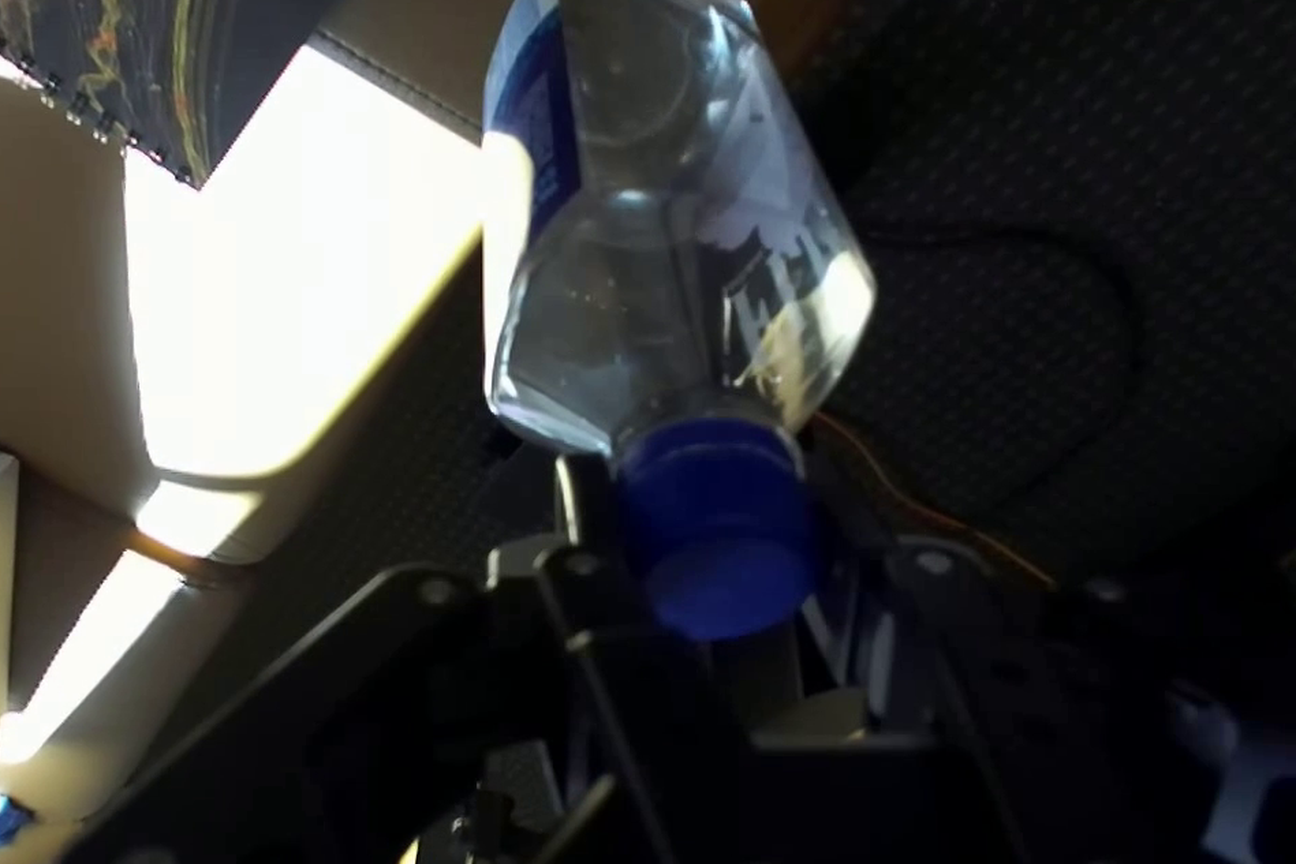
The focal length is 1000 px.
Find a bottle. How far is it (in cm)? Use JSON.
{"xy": [680, 290], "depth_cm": 17.6}
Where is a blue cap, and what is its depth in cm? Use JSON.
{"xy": [712, 492], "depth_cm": 14.9}
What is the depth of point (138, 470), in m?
0.751
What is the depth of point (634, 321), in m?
0.176
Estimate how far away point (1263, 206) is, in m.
1.020
